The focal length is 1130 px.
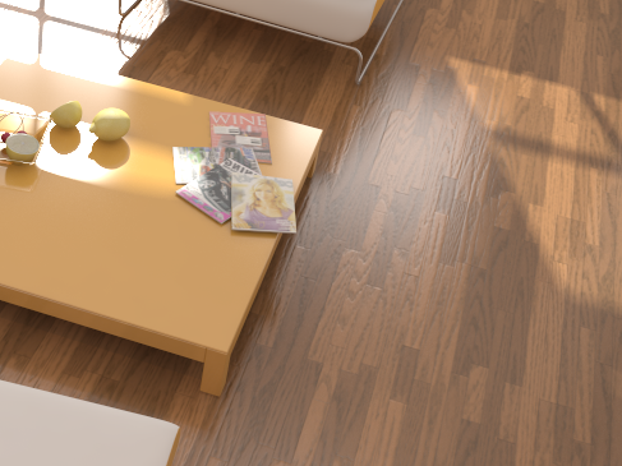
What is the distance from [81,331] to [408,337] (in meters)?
0.84

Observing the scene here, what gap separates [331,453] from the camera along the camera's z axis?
2.64 meters

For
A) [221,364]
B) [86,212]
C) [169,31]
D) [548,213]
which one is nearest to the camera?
[221,364]

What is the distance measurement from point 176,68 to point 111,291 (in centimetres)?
132

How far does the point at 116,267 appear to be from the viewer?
277 centimetres

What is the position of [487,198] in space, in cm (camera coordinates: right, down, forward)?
(54, -11, 352)

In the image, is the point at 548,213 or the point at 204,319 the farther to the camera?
the point at 548,213

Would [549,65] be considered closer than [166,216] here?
No

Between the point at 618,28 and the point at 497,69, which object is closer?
the point at 497,69

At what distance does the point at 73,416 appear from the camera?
7.00 ft

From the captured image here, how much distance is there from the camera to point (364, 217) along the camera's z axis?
334 cm

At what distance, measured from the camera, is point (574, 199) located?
359 centimetres

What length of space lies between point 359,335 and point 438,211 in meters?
0.63

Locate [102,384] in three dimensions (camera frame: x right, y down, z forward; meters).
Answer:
(-0.49, 0.36, 2.67)

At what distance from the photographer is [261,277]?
113 inches

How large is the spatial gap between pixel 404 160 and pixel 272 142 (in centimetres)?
51

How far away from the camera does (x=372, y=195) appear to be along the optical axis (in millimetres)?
3434

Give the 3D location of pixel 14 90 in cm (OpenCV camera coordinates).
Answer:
(-88, -42, 329)

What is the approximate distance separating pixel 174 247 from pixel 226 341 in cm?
35

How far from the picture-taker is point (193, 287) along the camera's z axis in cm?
276

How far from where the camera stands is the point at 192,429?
8.59ft

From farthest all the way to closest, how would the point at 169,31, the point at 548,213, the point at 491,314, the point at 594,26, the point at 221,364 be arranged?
the point at 594,26
the point at 169,31
the point at 548,213
the point at 491,314
the point at 221,364

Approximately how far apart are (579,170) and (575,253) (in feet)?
1.47
